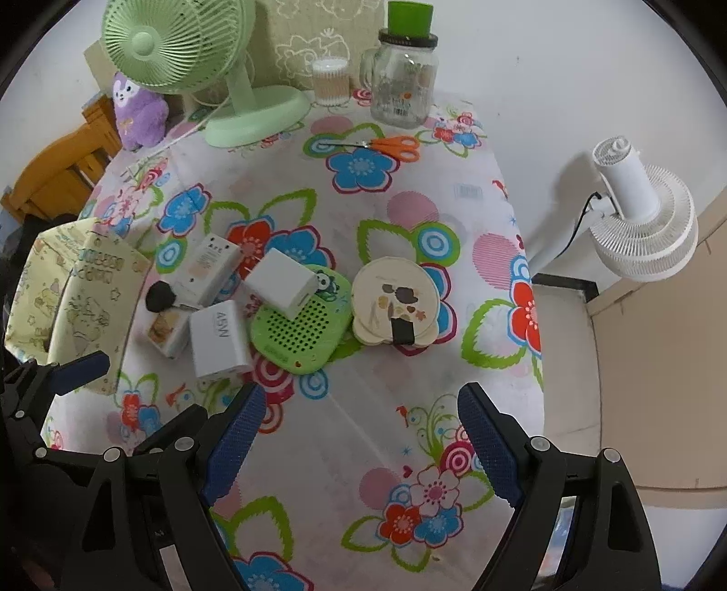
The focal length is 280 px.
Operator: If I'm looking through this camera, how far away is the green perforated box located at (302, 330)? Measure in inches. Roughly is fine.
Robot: 9in
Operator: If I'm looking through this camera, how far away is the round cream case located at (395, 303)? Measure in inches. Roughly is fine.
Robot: 9in
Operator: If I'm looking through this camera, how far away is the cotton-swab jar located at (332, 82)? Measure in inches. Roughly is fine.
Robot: 12in
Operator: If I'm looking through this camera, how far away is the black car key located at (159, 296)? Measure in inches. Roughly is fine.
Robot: 8in
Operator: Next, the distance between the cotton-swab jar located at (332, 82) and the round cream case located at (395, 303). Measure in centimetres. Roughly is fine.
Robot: 35cm
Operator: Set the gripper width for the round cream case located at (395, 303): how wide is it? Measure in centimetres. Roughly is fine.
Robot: 7cm
